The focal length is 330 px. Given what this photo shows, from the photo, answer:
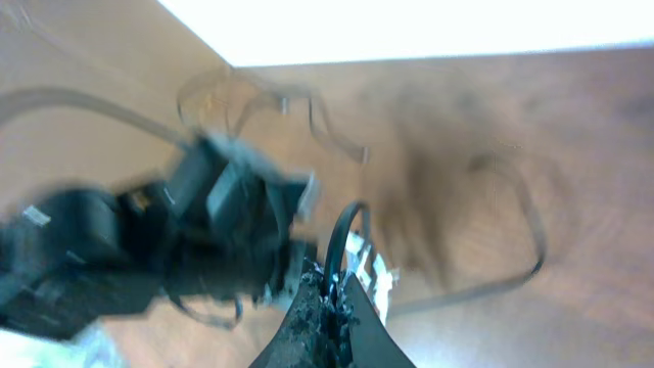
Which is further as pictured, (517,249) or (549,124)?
(549,124)

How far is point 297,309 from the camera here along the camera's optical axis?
0.076m

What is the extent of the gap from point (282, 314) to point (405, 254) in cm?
23.2

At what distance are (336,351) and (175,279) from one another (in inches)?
7.83

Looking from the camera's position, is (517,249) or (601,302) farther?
(517,249)

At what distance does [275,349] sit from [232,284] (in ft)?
0.715

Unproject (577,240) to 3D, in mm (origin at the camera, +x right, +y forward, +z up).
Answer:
(290, 375, -67)

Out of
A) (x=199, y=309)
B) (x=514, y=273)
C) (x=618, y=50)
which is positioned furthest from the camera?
(x=199, y=309)

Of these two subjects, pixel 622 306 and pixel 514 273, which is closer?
pixel 622 306

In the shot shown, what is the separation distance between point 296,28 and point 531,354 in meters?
0.670

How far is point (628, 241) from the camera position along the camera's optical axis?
351 mm

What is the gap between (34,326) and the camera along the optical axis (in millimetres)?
178

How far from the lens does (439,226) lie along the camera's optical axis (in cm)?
46.8

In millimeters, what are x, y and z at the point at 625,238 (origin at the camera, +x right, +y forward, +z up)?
(325, 353, -61)

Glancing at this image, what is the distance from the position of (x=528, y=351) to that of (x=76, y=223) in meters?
0.439

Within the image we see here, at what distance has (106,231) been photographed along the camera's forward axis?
205mm

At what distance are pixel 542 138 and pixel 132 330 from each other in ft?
2.942

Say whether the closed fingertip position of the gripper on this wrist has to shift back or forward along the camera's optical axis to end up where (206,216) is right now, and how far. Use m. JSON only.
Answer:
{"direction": "forward", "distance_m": 0.132}

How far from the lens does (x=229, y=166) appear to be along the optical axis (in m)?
0.228

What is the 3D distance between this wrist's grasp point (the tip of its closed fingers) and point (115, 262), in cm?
15.9

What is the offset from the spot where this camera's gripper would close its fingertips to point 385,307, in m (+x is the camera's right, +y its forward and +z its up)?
(0.087, 0.370, -0.141)

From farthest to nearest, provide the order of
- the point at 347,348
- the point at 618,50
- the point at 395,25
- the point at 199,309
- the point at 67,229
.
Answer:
the point at 199,309
the point at 395,25
the point at 618,50
the point at 67,229
the point at 347,348

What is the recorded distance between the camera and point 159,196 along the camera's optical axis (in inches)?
9.13

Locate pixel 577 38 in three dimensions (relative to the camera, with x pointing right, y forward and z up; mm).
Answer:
(348, 449, 197)

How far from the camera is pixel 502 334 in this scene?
380 mm

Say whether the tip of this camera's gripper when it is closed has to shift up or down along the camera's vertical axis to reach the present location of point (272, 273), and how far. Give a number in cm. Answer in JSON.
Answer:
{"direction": "down", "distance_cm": 4.7}

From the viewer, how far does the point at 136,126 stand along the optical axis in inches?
32.92
